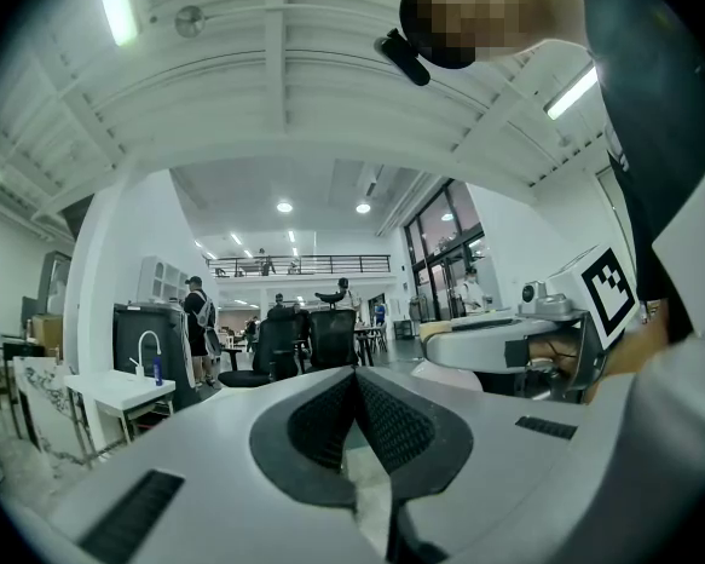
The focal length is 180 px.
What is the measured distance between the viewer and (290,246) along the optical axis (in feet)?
28.03

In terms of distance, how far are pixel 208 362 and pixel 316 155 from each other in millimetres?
3671

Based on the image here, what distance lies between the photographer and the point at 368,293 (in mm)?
7750

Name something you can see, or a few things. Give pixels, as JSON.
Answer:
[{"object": "tap", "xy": [140, 366]}]

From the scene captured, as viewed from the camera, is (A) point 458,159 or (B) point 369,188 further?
(B) point 369,188

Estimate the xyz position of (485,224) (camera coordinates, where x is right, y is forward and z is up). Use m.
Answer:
(2.834, 3.278, 1.222)

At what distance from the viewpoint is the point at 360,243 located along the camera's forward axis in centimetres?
791.8

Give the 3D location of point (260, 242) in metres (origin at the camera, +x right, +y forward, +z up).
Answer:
(-4.407, 8.076, 1.887)

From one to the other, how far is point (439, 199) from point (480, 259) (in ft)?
7.89

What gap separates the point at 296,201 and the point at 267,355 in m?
6.26

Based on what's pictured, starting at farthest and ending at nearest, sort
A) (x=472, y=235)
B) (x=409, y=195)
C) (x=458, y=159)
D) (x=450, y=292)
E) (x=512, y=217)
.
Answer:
1. (x=409, y=195)
2. (x=450, y=292)
3. (x=472, y=235)
4. (x=512, y=217)
5. (x=458, y=159)

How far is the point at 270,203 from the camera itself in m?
6.32

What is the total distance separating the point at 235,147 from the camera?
1.18 meters

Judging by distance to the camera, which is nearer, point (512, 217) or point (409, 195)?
point (512, 217)

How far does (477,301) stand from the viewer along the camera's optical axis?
9.048 ft

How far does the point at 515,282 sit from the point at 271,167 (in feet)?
22.82

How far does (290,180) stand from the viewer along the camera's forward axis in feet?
18.03

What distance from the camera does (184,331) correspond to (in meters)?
1.37
